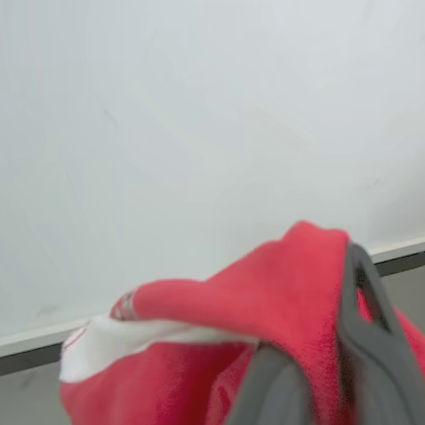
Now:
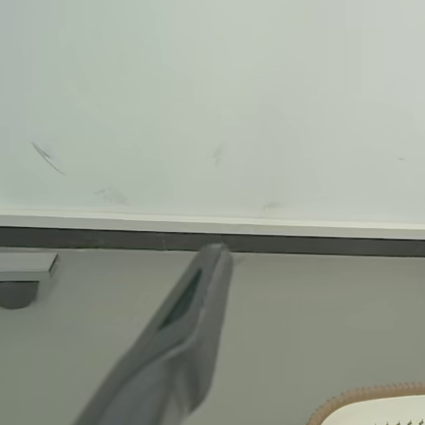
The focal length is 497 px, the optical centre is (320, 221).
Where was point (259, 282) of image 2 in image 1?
[54, 403]
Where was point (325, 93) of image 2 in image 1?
[73, 180]
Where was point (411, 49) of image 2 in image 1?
[164, 114]
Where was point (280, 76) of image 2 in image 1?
[8, 172]
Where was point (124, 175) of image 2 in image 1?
out of view
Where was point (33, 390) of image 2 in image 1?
out of view
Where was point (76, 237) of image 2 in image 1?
out of view
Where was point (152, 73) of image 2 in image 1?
out of view
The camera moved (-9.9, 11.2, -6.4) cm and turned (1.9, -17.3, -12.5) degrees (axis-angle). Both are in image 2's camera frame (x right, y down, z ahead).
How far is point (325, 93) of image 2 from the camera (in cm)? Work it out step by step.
Match in image 1: (73, 180)
Lens distortion: small
With the camera's turn undone = (73, 180) rotated by (-1.9, 17.3, 12.5) degrees = (251, 167)
Shift in x = 251 - 325 = -74 px
Pixels from centre = 251 - 320 = -69 px
Depth = (focal length · move right - pixels from centre · move ahead) / shift = (497 · (-9.9) - (-69) · (-6.4)) / (-74) = (-4920.3 - 441.6) / (-74) = -5361.9 / (-74) = 72.5 cm
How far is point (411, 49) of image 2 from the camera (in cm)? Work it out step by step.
Match in image 1: (164, 114)
Lens distortion: small
With the camera's turn undone = (164, 114) rotated by (-1.9, 17.3, 12.5) degrees = (342, 121)
Shift in y = 121 - 49 = 72 px
Pixels from centre = 121 - 221 = -100 px
Depth = (focal length · move down - pixels from centre · move ahead) / shift = (497 · 11.2 - (-100) · (-6.4)) / 72 = (5566.4 - 640) / 72 = 4926.4 / 72 = 68.4 cm
